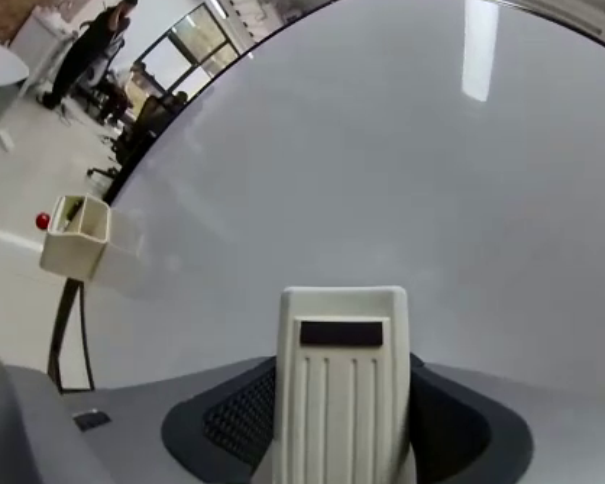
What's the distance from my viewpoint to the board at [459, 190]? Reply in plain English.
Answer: The board at [459, 190] has a depth from the camera of 100 mm.
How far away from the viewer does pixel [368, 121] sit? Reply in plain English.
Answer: The estimated depth of pixel [368, 121] from the camera is 148 mm.
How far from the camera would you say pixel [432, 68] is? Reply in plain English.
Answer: Pixel [432, 68] appears at a camera distance of 141 mm.
